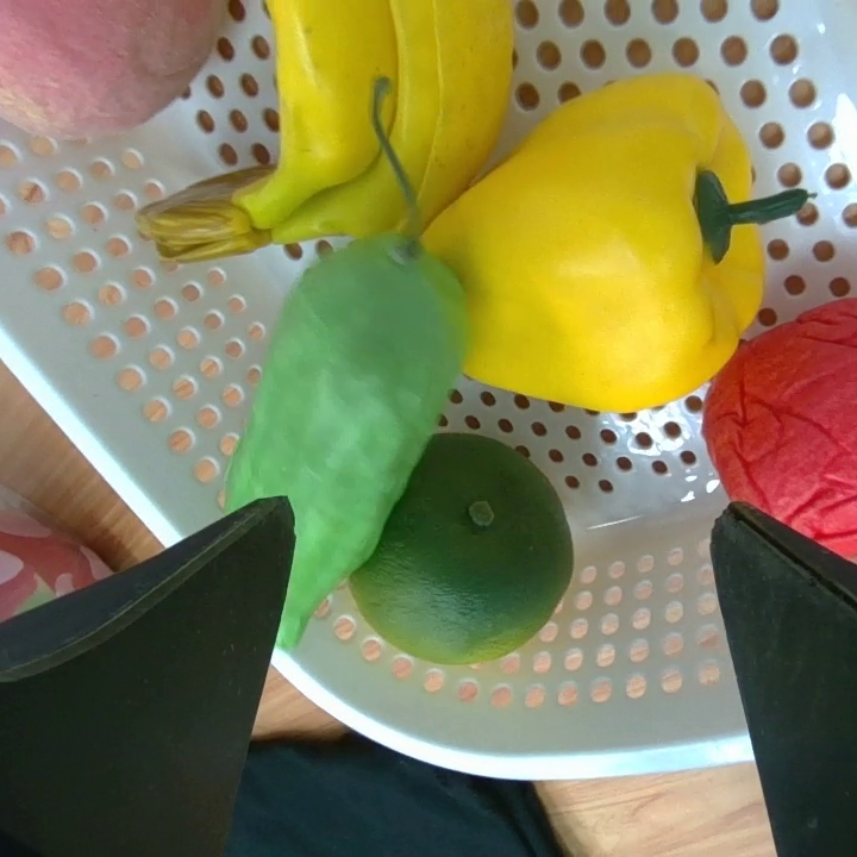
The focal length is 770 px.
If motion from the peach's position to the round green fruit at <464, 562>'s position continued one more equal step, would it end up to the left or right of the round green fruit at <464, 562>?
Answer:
right
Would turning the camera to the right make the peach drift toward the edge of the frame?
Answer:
yes
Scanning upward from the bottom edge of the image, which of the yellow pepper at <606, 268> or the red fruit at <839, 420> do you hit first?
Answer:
the red fruit
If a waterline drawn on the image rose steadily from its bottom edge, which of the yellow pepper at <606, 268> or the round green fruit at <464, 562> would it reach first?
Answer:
the round green fruit
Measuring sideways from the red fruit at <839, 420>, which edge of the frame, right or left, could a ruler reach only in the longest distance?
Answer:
left
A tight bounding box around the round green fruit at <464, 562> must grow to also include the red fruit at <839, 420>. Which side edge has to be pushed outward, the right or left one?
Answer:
right
